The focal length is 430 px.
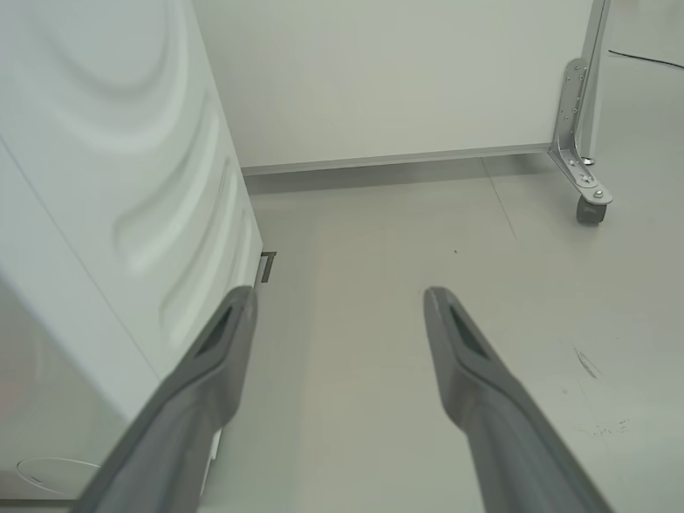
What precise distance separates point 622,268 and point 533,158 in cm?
38.2

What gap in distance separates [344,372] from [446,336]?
20.25 inches

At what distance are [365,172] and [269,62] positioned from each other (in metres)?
0.334

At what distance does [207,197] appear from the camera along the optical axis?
21.65 inches

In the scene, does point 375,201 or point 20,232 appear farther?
point 375,201

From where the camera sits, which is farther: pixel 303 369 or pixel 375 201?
pixel 375 201

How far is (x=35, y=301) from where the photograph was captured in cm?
24.6

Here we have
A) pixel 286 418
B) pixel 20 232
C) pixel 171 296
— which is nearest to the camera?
pixel 20 232

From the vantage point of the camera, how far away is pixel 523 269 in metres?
0.715

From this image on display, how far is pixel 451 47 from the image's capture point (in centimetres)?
76.9

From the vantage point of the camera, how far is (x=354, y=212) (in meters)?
0.898

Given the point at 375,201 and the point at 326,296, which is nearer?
the point at 326,296

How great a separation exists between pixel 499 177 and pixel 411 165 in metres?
0.197

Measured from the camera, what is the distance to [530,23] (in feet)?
2.450

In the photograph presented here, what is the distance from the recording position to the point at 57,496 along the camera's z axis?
0.444 metres

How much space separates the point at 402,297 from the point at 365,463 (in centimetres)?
28.0

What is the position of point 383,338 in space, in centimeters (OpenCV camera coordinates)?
(6.3, 12.2, 62.9)

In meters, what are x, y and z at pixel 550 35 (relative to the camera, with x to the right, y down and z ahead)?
(0.351, -0.370, 0.756)

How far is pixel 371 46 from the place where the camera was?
0.770 metres

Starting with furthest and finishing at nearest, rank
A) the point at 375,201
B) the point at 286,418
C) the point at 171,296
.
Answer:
1. the point at 375,201
2. the point at 286,418
3. the point at 171,296

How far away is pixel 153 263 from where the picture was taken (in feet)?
1.276

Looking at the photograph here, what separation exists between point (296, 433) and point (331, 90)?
604 mm

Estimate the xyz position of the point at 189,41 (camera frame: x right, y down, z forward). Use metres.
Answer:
(-0.186, -0.263, 0.540)
